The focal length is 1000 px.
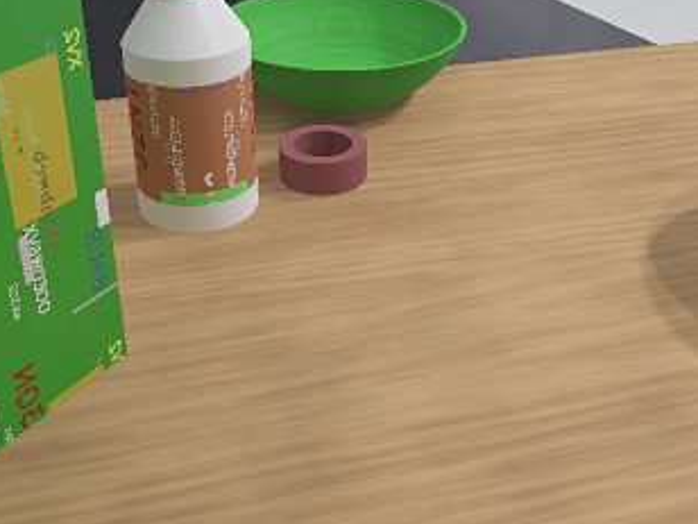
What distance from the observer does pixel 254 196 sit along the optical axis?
20.14 inches

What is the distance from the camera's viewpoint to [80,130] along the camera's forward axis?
0.353m

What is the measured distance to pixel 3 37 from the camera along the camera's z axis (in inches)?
12.29

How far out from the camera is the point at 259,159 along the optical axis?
1.842ft

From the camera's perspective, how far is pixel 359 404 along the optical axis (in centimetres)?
38.9

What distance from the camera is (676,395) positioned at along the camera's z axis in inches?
15.40

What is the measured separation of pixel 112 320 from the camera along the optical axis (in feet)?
1.312

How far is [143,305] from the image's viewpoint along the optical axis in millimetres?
445

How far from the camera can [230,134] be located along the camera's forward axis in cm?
47.6

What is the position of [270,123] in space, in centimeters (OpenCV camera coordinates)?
(-4.7, -8.4, 60.2)
